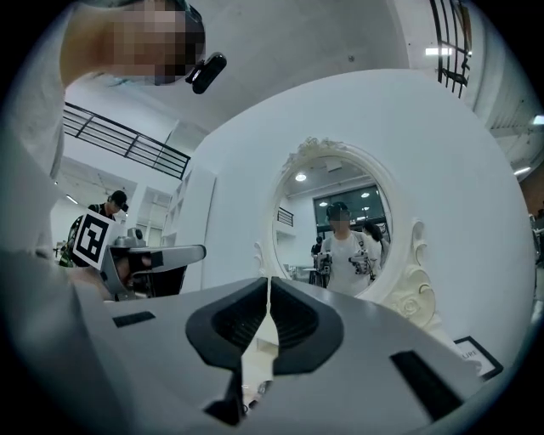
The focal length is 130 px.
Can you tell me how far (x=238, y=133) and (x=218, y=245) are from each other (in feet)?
3.78

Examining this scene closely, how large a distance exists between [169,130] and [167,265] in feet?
16.73

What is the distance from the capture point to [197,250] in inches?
6.75

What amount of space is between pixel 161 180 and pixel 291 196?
11.059 ft

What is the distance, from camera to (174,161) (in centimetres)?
288.5

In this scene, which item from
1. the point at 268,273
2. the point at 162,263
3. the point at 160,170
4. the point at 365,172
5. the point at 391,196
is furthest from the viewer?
the point at 160,170

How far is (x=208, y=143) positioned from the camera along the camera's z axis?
205.1 cm

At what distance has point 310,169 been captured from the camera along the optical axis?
56.2 centimetres

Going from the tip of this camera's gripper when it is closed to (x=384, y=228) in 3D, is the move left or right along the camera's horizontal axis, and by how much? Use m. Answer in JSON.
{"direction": "right", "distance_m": 0.358}

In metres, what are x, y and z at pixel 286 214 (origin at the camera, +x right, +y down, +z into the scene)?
(0.063, -0.003, 0.602)

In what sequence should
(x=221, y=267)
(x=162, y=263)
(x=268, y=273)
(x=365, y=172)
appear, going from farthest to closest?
(x=221, y=267) → (x=268, y=273) → (x=365, y=172) → (x=162, y=263)

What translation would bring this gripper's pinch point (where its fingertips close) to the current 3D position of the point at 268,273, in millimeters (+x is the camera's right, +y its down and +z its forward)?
(-12, 187, 396)

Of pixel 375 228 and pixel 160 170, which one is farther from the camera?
pixel 160 170

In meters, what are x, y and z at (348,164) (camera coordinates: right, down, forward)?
(0.304, -0.203, 0.451)

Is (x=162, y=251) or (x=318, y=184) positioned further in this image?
(x=318, y=184)

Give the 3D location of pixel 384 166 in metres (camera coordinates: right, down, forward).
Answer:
(0.382, -0.168, 0.341)

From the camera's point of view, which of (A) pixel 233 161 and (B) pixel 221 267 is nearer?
(B) pixel 221 267

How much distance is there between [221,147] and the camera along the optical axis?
1.44m

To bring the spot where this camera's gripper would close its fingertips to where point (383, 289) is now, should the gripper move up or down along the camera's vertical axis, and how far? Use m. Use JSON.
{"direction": "down", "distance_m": 0.148}

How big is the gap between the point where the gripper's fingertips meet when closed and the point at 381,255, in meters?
0.40

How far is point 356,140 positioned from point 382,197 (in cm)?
26.3

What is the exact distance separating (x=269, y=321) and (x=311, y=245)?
343mm

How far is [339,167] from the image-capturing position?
480 millimetres

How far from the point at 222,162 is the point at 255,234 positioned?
98.0 centimetres

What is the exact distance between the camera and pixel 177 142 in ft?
10.72

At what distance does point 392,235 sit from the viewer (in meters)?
0.30

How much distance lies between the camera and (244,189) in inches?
32.79
